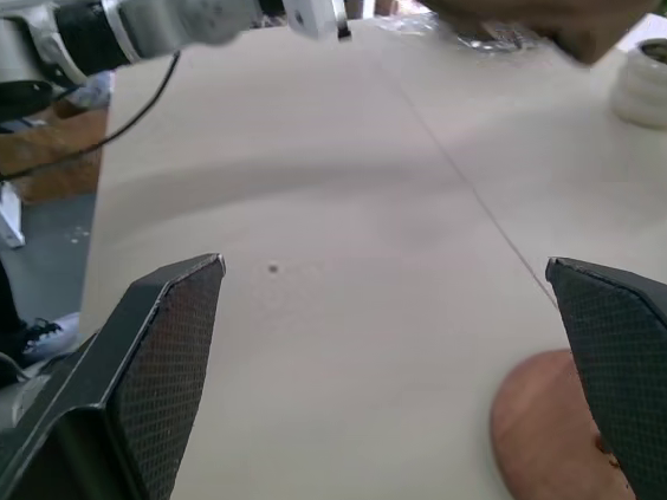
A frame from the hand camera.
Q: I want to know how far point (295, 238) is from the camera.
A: 45.4 cm
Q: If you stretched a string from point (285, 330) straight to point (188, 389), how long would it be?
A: 30.7 cm
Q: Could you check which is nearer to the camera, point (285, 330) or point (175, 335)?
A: Point (175, 335)
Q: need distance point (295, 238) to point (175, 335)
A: 38.1 cm
